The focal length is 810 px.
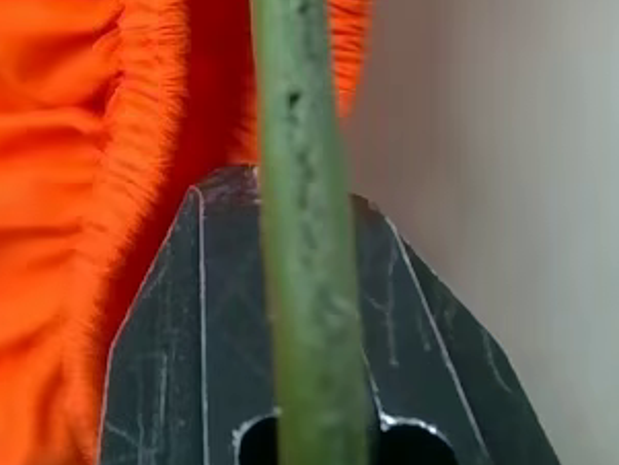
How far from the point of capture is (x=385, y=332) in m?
0.067

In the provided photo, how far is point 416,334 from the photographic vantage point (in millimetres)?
68

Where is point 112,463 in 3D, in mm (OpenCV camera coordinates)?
(-14, 16, 57)

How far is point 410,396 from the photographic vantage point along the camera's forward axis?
6.4 centimetres

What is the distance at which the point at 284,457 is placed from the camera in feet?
0.201

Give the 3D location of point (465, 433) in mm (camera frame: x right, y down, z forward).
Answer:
(11, 14, 62)

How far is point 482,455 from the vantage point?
0.201 feet

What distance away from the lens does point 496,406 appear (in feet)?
0.213

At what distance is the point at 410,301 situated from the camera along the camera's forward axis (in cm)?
7.0

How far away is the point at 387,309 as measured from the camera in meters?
0.069

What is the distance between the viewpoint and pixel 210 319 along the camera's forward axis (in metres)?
0.065
